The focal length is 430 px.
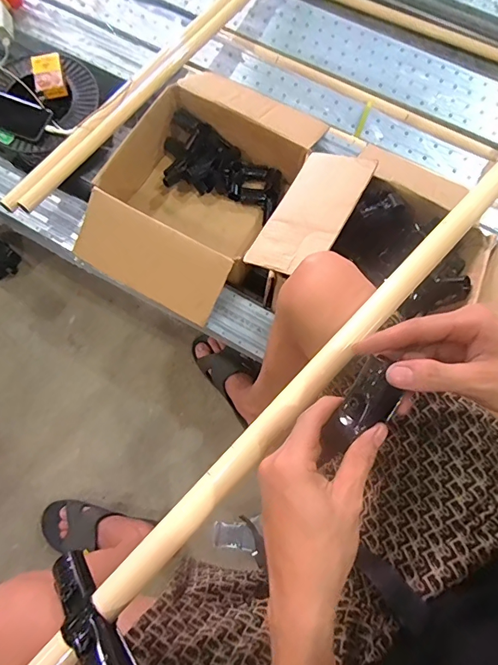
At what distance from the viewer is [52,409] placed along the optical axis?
2.901 ft

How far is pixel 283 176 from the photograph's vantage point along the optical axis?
890 mm

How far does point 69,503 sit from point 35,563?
0.127m

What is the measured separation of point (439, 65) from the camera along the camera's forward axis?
1.017 meters

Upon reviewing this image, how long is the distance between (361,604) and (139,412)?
60.5 centimetres

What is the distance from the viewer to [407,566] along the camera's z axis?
0.405 metres

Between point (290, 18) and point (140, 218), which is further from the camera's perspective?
point (290, 18)

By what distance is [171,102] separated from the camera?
870 mm

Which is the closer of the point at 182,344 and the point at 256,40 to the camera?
the point at 182,344

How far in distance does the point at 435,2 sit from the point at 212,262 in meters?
0.941

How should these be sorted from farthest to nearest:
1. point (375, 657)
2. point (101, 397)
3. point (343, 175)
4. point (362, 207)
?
point (101, 397)
point (362, 207)
point (343, 175)
point (375, 657)

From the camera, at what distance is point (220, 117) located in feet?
2.837

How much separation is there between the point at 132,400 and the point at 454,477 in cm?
66.3

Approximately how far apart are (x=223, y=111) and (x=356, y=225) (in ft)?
1.137

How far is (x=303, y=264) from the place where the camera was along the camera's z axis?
492 millimetres

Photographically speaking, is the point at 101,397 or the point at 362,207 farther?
the point at 101,397

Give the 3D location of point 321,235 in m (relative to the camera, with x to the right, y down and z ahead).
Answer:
(0.120, -0.159, 0.707)

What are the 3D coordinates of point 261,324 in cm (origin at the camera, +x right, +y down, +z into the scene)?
(2.4, -1.6, 80.4)

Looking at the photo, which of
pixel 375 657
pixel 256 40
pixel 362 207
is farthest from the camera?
pixel 256 40

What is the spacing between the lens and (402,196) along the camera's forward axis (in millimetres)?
817

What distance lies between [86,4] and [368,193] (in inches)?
34.12

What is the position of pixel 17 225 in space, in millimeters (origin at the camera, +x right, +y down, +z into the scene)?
(-470, -218, 873)

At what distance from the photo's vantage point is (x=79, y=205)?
0.873m
